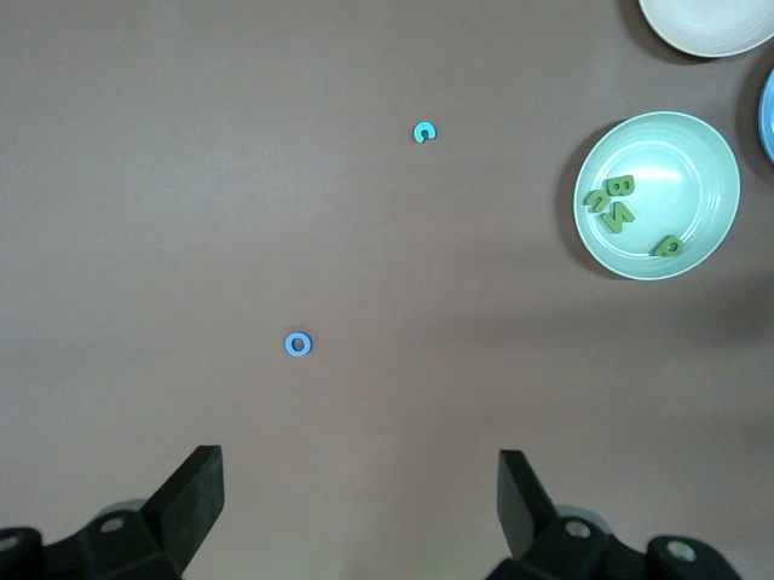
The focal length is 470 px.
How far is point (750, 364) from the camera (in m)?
0.619
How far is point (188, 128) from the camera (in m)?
0.570
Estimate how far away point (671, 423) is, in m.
0.634
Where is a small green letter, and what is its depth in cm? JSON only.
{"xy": [670, 247], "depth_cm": 58.4}
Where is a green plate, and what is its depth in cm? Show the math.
Pixel: (657, 186)
Edge pixels: (595, 257), (719, 133)
Size in the image = √((719 - 595)² + (257 - 133)²) = 175 px
Actual size ≈ 19.8 cm
Distance from the camera = focal length × actual size / size in the image = 470 × 19.8 / 175 = 53.2 cm
